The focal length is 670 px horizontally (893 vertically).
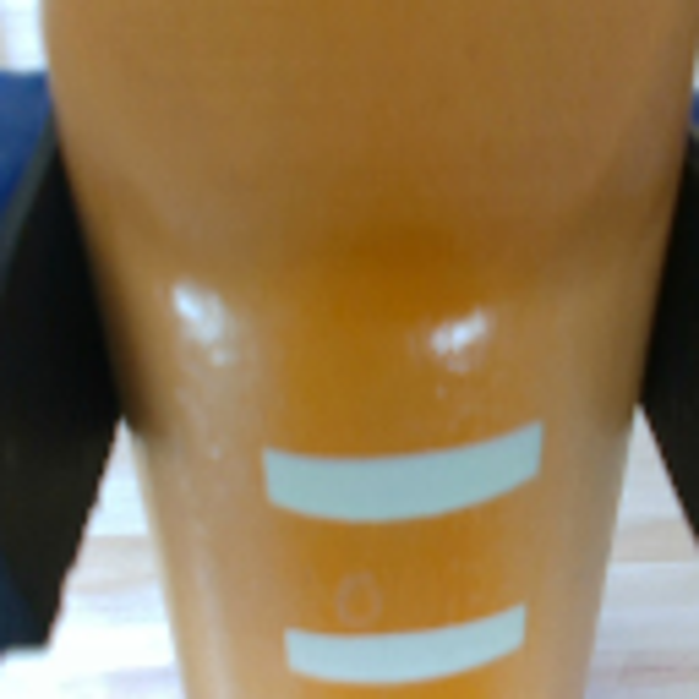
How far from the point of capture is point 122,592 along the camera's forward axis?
0.486 metres

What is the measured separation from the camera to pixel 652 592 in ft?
1.597

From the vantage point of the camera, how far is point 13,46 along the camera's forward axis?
281mm

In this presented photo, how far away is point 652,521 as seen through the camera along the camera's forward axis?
1.472 ft

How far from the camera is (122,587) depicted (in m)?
0.483

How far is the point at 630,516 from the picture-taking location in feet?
1.463

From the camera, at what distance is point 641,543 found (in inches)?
18.12
